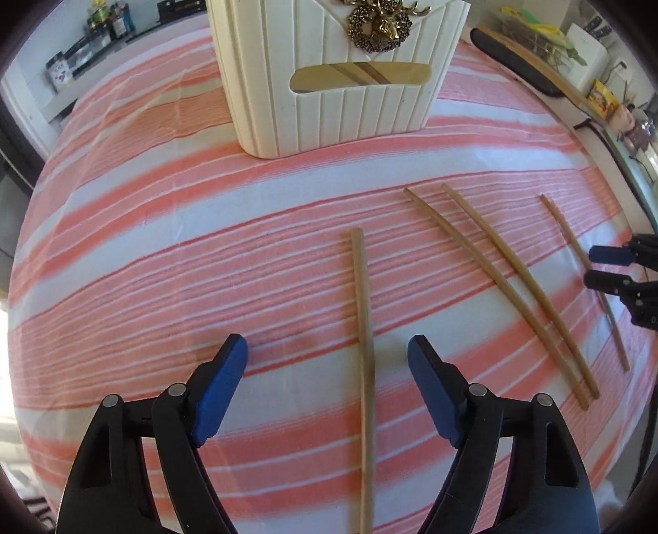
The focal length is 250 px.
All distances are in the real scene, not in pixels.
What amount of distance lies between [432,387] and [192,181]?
18.1cm

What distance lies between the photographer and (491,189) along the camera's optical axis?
161mm

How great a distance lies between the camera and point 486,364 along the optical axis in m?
0.12

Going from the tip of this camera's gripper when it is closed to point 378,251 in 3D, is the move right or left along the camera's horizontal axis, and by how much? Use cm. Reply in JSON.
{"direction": "right", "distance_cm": 2.9}

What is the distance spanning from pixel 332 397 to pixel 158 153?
21.7 centimetres

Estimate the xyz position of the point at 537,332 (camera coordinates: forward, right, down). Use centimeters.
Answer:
(12.1, 13.9, 4.0)

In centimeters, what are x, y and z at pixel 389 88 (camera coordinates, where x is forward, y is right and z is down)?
(13.0, 4.1, -11.9)

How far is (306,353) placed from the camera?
0.12m

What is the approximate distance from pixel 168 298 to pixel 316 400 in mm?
96

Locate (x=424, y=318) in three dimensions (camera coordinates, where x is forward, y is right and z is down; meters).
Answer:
(0.125, 0.051, 0.024)

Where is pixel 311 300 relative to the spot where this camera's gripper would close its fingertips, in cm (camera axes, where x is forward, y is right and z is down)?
(-0.5, -0.7, -2.1)

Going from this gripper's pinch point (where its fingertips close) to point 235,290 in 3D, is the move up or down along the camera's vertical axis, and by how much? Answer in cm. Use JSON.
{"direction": "up", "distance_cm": 2.5}

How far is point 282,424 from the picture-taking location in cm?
10.4

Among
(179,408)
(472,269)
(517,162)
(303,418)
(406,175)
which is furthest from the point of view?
(517,162)

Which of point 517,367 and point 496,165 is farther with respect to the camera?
point 496,165

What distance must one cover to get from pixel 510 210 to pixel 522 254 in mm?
37

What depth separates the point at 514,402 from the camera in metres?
0.06

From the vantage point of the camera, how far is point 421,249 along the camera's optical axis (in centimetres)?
13.9

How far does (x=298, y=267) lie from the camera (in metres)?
0.13

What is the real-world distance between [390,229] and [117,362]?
0.18 meters

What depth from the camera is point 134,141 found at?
16.6cm

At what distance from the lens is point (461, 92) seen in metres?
0.22

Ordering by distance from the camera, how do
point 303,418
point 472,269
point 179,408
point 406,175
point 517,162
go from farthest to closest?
point 517,162, point 406,175, point 472,269, point 303,418, point 179,408

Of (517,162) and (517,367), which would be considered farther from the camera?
(517,162)

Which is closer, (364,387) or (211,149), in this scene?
(364,387)

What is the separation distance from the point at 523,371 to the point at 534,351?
0.058 feet

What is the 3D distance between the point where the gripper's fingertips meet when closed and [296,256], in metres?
0.05
